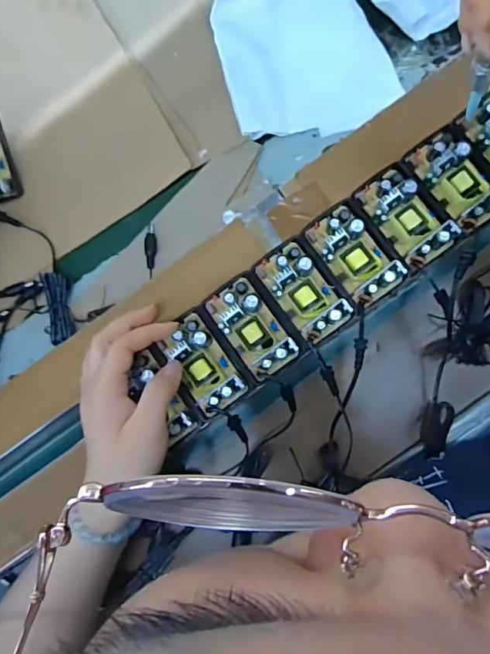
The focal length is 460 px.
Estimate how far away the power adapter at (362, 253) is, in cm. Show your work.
Edges: (322, 215), (388, 293)
Actual size ≈ 7.9 cm
Size in the image = √((388 - 322)² + (293 - 215)²) = 102 px
Distance = focal length · actual size / size in the image = 460 · 7.9 / 102 = 35.6 cm
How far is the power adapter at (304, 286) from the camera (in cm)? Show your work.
Edges: (271, 251), (336, 330)
Actual size ≈ 7.9 cm
Size in the image = √((336 - 271)² + (330 - 251)²) = 102 px
Distance = focal length · actual size / size in the image = 460 · 7.9 / 102 = 35.6 cm
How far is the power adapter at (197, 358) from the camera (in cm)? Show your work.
Edges: (181, 318), (239, 398)
Actual size ≈ 7.6 cm
Size in the image = √((239 - 181)² + (398 - 318)²) = 99 px
Distance = focal length · actual size / size in the image = 460 · 7.6 / 99 = 35.3 cm
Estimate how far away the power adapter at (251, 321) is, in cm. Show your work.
Edges: (221, 288), (281, 369)
Actual size ≈ 7.8 cm
Size in the image = √((281 - 221)² + (369 - 288)²) = 101 px
Distance = focal length · actual size / size in the image = 460 · 7.8 / 101 = 35.5 cm
